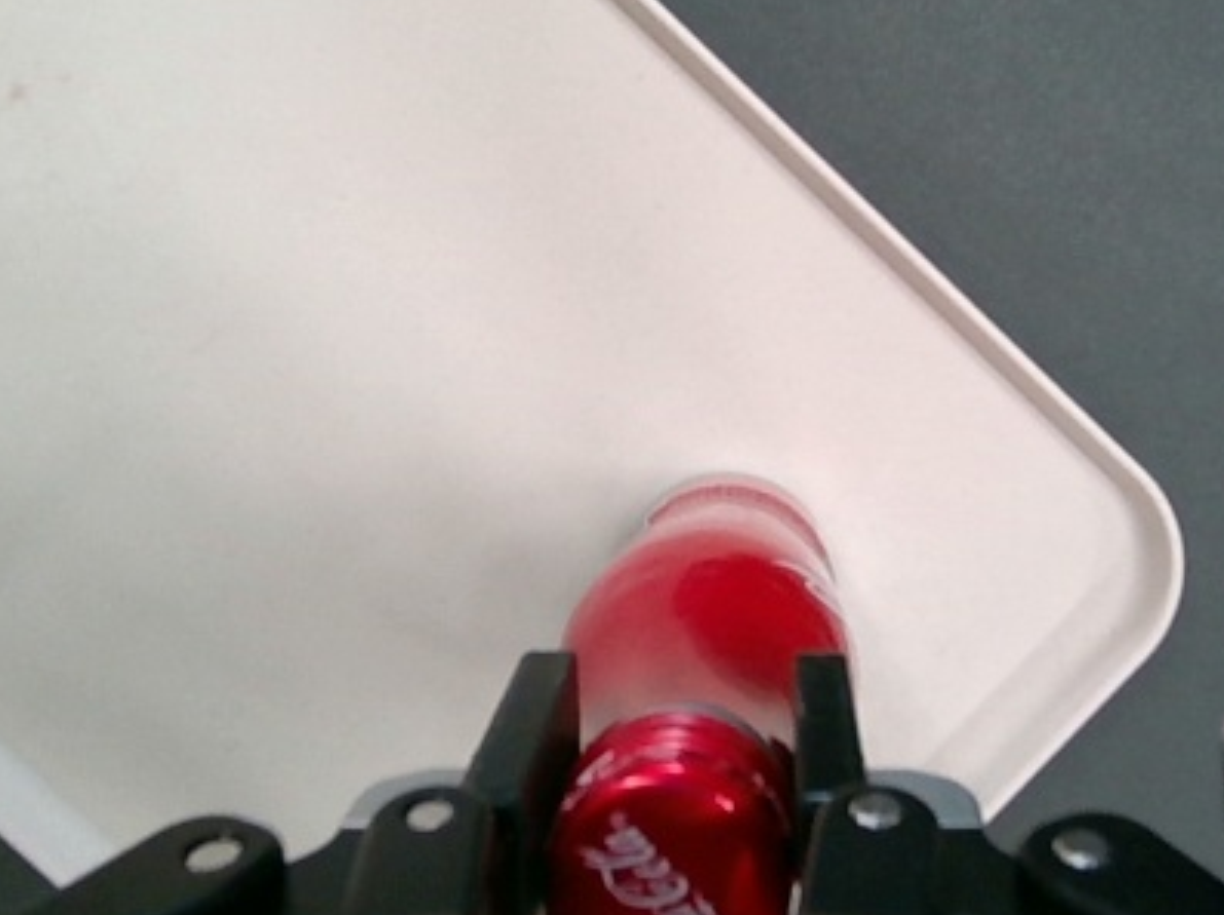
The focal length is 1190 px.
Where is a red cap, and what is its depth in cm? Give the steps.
Pixel: (670, 845)
Endpoints: (550, 861), (787, 861)
Size in the image = 787 - 550 = 237 px
Physical size ~ 2.5 cm
Depth = focal length * physical size / size in the image = 1190 * 2.5 / 237 = 12.6 cm
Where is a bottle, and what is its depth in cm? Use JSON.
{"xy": [689, 633], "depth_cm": 16.4}
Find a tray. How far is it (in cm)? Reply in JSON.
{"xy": [266, 254], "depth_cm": 29.9}
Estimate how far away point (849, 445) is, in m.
0.307
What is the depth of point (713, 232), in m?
0.304
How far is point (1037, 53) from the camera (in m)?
0.307
